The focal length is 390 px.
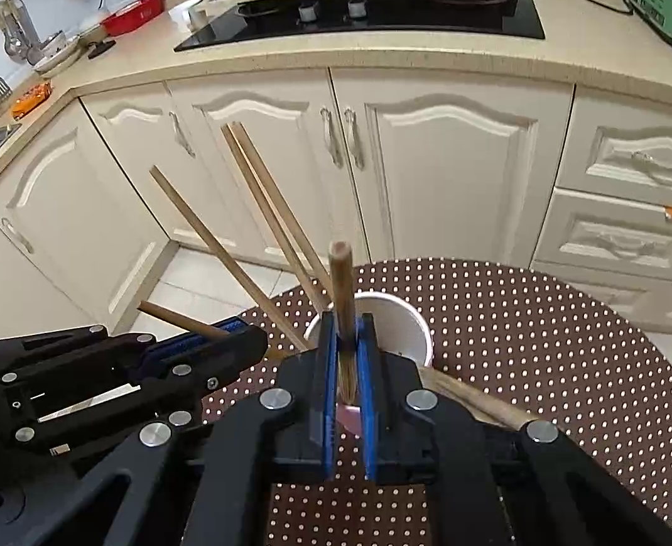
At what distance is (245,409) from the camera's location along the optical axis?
0.079 meters

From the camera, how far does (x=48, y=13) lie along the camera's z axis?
966 mm

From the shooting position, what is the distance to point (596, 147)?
19.76 inches

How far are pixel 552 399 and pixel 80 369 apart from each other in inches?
12.68

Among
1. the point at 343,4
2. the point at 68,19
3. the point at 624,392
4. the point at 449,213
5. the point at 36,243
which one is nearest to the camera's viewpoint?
the point at 624,392

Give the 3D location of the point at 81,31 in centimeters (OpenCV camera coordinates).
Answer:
(-100.7, -89.6, 104.0)

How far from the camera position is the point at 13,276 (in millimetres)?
771

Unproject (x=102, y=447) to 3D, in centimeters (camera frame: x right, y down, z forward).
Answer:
(-6.2, 4.8, 8.2)

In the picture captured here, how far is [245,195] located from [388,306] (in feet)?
2.583

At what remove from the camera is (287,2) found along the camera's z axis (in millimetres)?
645

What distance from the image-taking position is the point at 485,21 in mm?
499

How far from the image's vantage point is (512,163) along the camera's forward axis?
1.959ft

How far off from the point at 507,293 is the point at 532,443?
30.0cm

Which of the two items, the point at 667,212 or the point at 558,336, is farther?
the point at 667,212

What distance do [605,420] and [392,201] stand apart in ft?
2.018

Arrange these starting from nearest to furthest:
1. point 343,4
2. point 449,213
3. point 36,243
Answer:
1. point 343,4
2. point 449,213
3. point 36,243

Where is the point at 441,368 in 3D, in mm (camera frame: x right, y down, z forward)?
(88, 83, 316)

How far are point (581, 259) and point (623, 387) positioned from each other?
0.559 meters

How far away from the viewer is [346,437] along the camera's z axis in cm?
29.6

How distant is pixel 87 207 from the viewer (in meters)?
0.981

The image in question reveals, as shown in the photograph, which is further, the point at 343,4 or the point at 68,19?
the point at 68,19

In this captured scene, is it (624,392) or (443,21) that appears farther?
(443,21)

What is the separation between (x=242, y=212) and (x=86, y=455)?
99.3 centimetres
